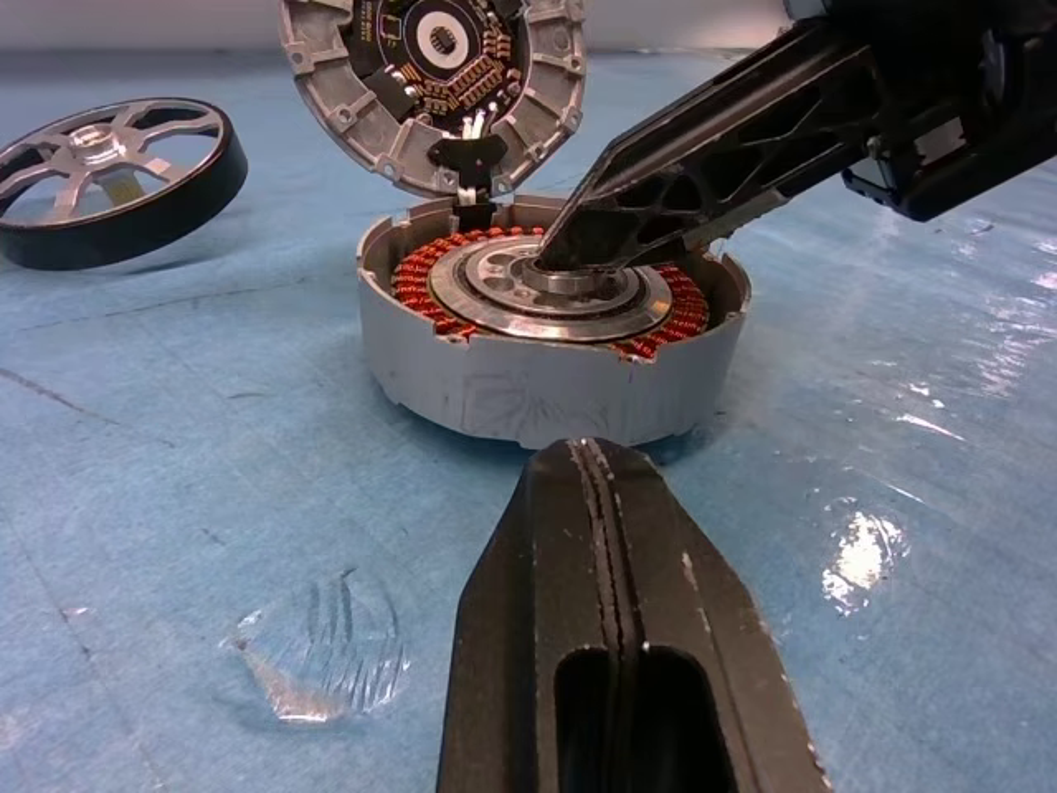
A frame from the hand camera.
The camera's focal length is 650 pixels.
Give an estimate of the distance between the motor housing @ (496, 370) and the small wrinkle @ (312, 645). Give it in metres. Approximately 0.060 m.
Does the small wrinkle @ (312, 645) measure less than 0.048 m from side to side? yes
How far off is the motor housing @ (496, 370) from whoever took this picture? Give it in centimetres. I'd estimate 13.0 cm.
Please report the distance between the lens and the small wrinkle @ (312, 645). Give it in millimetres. Maybe 104 mm.
